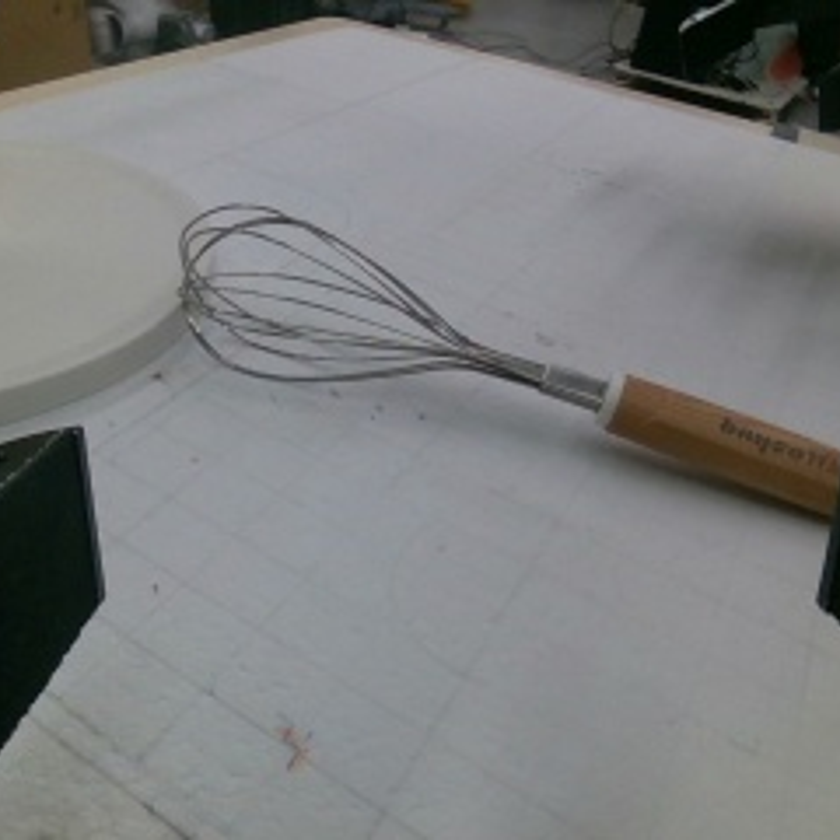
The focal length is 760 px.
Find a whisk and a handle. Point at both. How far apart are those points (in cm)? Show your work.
Whisk: pixel (299, 309), depth: about 29.8 cm
Handle: pixel (754, 453), depth: about 23.1 cm
Difference in the image plane: about 15.6 cm
Depth difference = 29.8 - 23.1 = 6.7 cm
Distance = sqrt(difference in the image plane^2 + depth difference^2) = sqrt(15.6^2 + 6.7^2) = 17.0 cm
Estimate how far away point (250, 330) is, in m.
0.28
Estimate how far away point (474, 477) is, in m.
0.23
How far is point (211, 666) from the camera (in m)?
0.17
